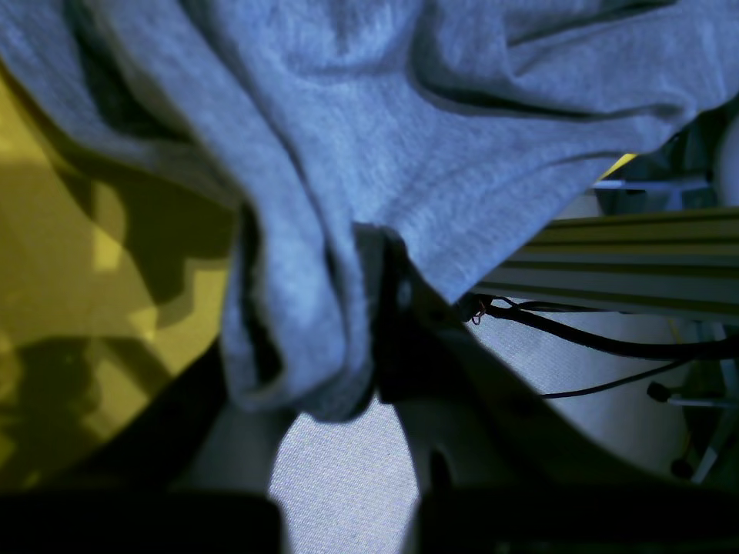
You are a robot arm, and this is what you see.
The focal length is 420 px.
In the comparison between the aluminium frame rail @ (675,261) and pixel (83,68), the closer to the camera is pixel (83,68).
The camera depth at pixel (14,228) is 4.9 inches.
The camera's distance to pixel (158,235) comes out to 5.7 inches.
The z-distance from the camera to pixel (141,251) is 5.6 inches.
The Euclidean distance from the aluminium frame rail @ (675,261) to pixel (68,202) measures 14.0 inches.
The distance between the lens and pixel (92,403) is 5.5 inches.
Relative to the camera, pixel (68,202) sits at a depth of 5.2 inches.
